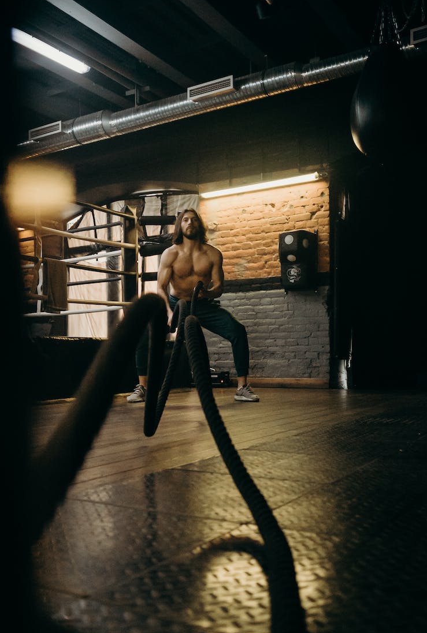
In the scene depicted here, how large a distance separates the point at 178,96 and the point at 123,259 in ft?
7.53

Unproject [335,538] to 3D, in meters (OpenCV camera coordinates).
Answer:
(0.22, 0.39, 0.95)

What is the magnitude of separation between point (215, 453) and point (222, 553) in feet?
3.03

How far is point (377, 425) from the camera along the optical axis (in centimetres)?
257

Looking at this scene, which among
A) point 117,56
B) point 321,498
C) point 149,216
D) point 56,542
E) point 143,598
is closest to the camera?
point 143,598

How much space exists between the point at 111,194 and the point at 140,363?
4.78 meters

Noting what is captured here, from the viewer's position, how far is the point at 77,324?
8689 millimetres

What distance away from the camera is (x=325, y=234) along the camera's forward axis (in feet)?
21.1

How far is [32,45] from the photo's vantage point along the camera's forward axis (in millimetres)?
5305

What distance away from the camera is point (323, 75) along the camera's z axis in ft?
16.5

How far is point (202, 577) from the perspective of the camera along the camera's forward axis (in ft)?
2.53

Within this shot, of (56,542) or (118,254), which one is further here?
(118,254)

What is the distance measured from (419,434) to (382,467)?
2.64 feet

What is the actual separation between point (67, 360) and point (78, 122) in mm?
3532

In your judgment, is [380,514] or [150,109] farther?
[150,109]

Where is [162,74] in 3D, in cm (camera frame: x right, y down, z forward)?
(-61, -286, 609)

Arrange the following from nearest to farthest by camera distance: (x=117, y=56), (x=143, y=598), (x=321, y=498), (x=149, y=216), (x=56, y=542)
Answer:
(x=143, y=598), (x=56, y=542), (x=321, y=498), (x=117, y=56), (x=149, y=216)

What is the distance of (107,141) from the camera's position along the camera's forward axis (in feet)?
25.5

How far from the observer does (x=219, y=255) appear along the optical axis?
4.29 metres

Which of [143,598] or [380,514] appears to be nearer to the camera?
[143,598]

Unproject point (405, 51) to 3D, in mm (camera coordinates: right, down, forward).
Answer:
(1737, -2408, 4681)

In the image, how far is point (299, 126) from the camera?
6.53 meters

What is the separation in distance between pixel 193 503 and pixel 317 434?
116 cm
